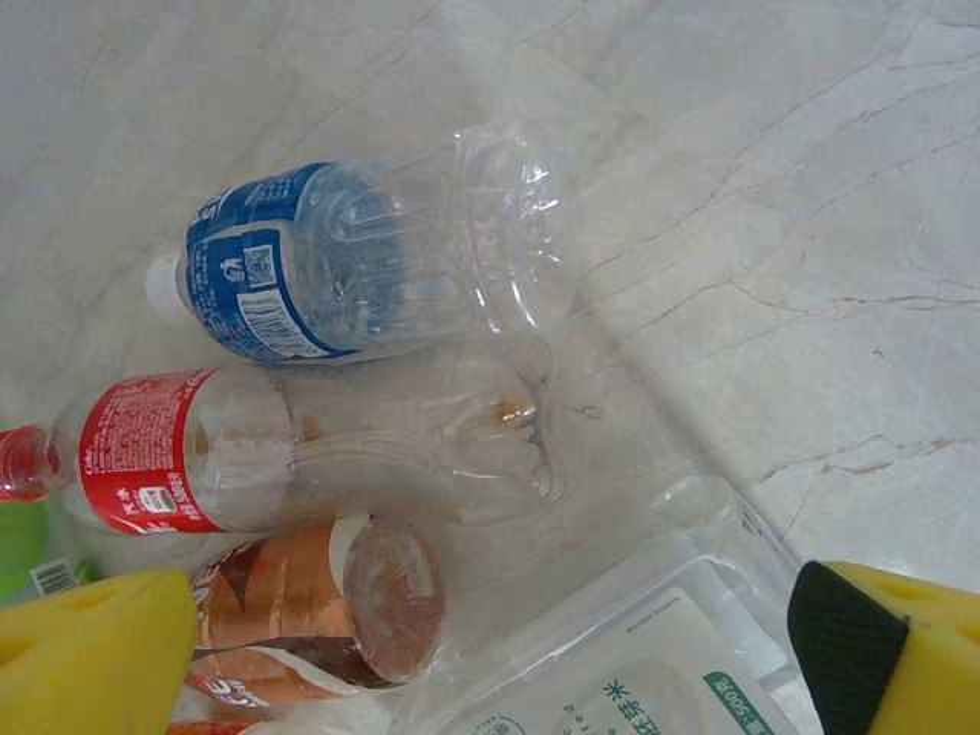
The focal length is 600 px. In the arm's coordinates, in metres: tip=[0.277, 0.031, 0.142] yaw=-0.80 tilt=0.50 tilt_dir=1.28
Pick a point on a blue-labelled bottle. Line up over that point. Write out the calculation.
Blue-labelled bottle: at (395, 253)
Where the gripper would land: (584, 455)
Gap right in the picture ≈ -0.043 m
Gap up in the picture ≈ 0.066 m
Picture right, in the arm's axes = (cos(yaw), sin(yaw)) = (cos(-0.80), sin(-0.80)) = (0.697, -0.717)
Picture up, in the arm's axes = (-sin(yaw), cos(yaw)) = (0.717, 0.697)
Move = gap right * picture right + gap up * picture up = -0.043 * (0.697, -0.717) + 0.066 * (0.717, 0.697) = (0.017, 0.077) m
Goal = tip + move = (0.277, 0.031) + (0.017, 0.077) = (0.294, 0.108) m
Length of the move = sqrt(0.017^2 + 0.077^2) = 0.079 m
Lined up already (within 0.02 m)? 0.079 >= 0.02, so no
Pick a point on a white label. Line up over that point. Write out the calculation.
White label: at (659, 674)
Where the gripper would land: (584, 455)
Gap right in the picture ≈ 0.025 m
Gap up in the picture ≈ -0.052 m
Picture right, in the arm's axes = (cos(yaw), sin(yaw)) = (cos(-0.80), sin(-0.80)) = (0.697, -0.717)
Picture up, in the arm's axes = (-sin(yaw), cos(yaw)) = (0.717, 0.697)
Move = gap right * picture right + gap up * picture up = 0.025 * (0.697, -0.717) + (-0.052) * (0.717, 0.697) = (-0.020, -0.054) m
Goal = tip + move = (0.277, 0.031) + (-0.020, -0.054) = (0.257, -0.023) m
Length of the move = sqrt((-0.020)^2 + (-0.054)^2) = 0.058 m
Lined up already (within 0.02 m)? 0.058 >= 0.02, so no
